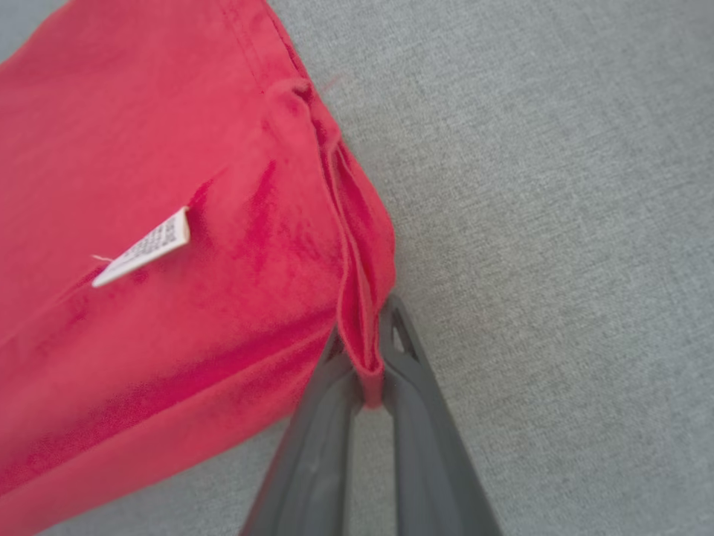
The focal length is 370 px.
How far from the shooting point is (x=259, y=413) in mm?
131

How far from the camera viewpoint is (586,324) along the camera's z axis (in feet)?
0.380

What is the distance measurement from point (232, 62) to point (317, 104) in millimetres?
46

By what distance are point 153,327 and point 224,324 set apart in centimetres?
3.0

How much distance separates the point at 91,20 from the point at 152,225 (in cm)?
11.6

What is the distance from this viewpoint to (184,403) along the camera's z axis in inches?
5.39

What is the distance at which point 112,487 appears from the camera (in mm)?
135

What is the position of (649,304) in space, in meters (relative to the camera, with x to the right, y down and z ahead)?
(0.099, 0.012, 0.113)

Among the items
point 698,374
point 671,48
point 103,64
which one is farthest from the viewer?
point 103,64

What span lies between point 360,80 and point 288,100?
0.099 ft

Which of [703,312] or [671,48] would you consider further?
[671,48]

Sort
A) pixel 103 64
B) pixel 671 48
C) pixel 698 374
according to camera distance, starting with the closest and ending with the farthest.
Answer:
pixel 698 374, pixel 671 48, pixel 103 64

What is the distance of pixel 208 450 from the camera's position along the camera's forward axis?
0.133 metres

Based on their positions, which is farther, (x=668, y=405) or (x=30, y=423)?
(x=30, y=423)

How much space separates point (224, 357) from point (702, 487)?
17.3cm

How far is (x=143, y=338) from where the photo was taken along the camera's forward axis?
0.475 ft

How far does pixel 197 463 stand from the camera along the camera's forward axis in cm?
13.3

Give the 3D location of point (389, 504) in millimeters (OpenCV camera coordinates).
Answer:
(11, 81, 118)

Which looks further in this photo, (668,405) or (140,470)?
(140,470)

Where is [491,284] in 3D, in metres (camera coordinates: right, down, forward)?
(0.047, 0.006, 0.124)

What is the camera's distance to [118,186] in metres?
0.166

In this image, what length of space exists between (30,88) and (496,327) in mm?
246

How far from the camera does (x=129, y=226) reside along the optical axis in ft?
0.530
